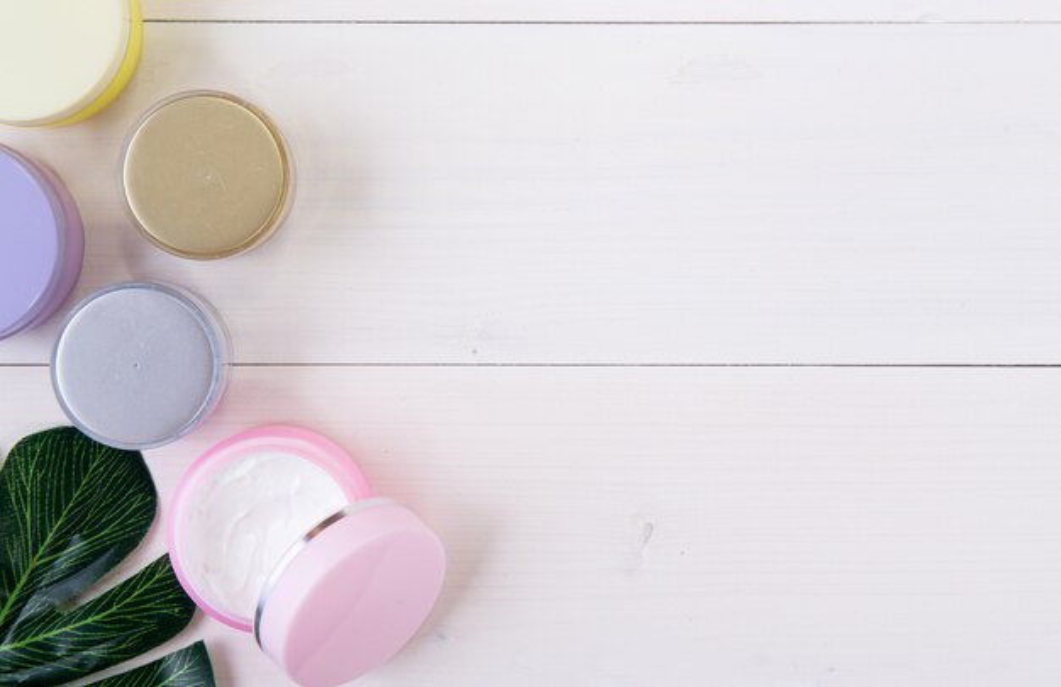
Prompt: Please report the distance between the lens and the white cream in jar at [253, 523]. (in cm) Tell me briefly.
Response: The white cream in jar at [253, 523] sits 48.7cm from the camera.

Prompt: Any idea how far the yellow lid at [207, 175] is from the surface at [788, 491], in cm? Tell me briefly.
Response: The estimated distance from the surface at [788, 491] to the yellow lid at [207, 175] is 19.6cm.

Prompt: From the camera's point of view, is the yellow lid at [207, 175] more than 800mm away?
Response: no

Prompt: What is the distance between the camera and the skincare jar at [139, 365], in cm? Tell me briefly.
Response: From where the picture was taken, the skincare jar at [139, 365] is about 47.3cm away.

